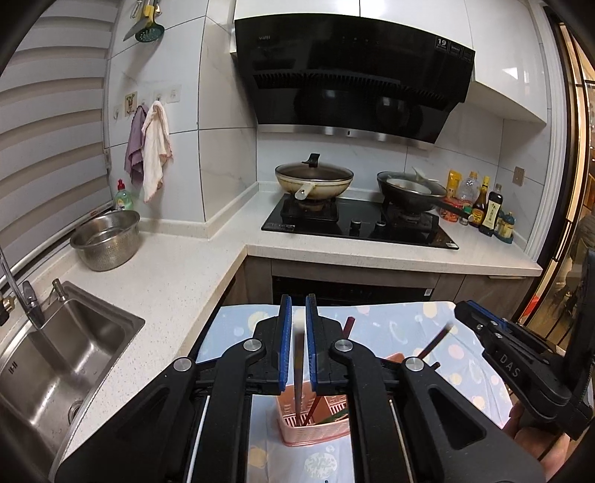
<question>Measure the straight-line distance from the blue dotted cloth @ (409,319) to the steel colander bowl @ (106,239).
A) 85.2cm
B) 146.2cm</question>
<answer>A</answer>
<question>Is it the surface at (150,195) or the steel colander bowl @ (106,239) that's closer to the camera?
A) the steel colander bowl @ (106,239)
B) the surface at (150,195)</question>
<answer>A</answer>
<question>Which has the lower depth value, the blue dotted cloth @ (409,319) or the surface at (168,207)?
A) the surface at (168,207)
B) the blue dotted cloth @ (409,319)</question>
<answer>B</answer>
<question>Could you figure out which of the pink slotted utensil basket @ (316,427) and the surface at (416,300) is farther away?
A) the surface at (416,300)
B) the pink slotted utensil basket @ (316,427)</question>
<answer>A</answer>
